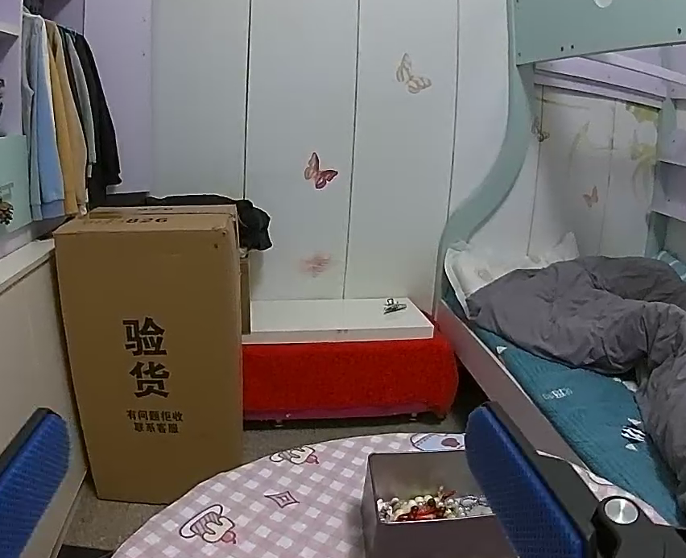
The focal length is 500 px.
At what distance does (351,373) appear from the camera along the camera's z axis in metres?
1.64

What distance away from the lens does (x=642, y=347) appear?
1.19 meters

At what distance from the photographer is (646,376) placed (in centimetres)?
116.6

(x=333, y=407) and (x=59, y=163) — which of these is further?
(x=333, y=407)

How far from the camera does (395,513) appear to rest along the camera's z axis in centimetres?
43.7

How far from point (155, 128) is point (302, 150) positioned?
53.7cm

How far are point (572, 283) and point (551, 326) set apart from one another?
290 millimetres

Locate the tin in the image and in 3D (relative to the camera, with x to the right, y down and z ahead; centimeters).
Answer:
[426, 531], at (7.2, 19.8, 35.5)

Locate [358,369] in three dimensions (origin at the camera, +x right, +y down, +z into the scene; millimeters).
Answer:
(56, 302, 1646)

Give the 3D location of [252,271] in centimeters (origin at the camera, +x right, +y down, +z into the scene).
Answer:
(-34.0, -2.8, 185.3)

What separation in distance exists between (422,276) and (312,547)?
163.5 cm

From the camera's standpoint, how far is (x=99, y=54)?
4.693 feet

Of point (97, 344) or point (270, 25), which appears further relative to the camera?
point (270, 25)

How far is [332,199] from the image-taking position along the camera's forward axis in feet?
6.00

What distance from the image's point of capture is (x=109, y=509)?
1.22 meters

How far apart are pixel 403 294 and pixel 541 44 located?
110.0cm

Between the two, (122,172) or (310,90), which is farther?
(310,90)

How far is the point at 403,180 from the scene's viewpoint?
1.85 metres
